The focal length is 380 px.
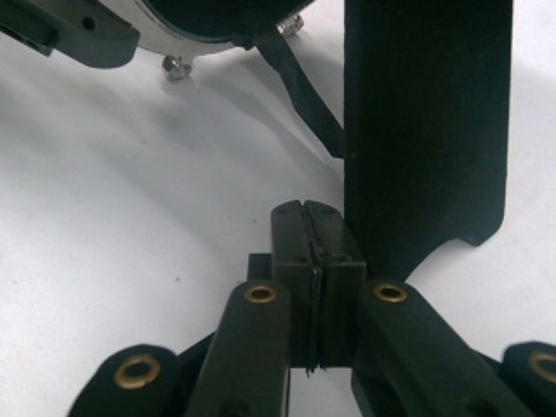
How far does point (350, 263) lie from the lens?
0.07 m

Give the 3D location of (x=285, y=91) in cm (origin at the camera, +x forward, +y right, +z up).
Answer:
(15.9, 0.3, 4.9)

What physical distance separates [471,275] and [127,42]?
124mm

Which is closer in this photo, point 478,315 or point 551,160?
point 478,315

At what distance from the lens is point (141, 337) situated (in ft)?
0.34

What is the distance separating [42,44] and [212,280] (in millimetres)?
78

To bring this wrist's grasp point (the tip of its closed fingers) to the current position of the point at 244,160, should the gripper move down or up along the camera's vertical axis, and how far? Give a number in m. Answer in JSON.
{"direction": "up", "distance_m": 0.024}

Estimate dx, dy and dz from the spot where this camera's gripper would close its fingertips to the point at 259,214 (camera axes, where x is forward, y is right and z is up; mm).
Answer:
(16, -13, 4)

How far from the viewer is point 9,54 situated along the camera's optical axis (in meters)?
0.16

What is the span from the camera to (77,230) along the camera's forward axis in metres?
0.12

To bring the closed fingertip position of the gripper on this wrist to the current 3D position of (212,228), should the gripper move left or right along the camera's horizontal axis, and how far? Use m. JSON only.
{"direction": "left", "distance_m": 0.028}

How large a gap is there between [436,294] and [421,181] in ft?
0.13

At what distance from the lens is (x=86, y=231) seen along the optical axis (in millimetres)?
119

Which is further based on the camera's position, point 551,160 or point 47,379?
point 551,160

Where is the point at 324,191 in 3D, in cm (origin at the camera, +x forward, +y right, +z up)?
(13.5, 1.6, 0.6)

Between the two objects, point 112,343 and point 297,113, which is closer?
point 112,343

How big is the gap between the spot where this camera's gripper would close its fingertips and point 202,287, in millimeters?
34

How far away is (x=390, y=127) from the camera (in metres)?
0.10

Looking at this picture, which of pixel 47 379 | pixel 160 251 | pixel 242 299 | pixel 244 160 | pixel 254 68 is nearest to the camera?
pixel 242 299

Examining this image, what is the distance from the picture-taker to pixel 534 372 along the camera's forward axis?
51mm

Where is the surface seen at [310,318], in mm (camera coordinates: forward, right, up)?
(72, 6, -21)

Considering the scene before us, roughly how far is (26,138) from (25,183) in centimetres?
2.1

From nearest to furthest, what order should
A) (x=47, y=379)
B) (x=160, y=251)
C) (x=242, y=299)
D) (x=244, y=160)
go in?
(x=242, y=299) < (x=47, y=379) < (x=160, y=251) < (x=244, y=160)

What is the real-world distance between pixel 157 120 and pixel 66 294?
0.07 metres

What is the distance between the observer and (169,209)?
126 mm

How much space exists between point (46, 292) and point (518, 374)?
0.380 ft

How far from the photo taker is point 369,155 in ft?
0.31
